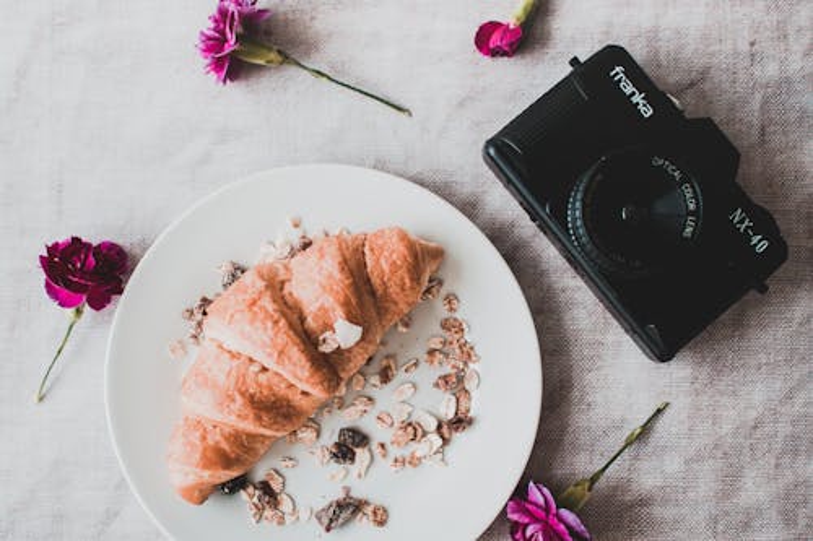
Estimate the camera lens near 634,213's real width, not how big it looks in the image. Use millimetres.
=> Best guess: 57 millimetres.
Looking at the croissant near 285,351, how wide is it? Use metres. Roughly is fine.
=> The croissant near 285,351: about 0.06 metres.
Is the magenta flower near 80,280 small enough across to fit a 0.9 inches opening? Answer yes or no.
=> no
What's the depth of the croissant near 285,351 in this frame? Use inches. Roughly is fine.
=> About 24 inches from the camera.
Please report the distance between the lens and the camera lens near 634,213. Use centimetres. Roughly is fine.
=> I'd estimate 60 centimetres.
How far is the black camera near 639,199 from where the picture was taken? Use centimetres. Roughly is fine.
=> About 61 centimetres.
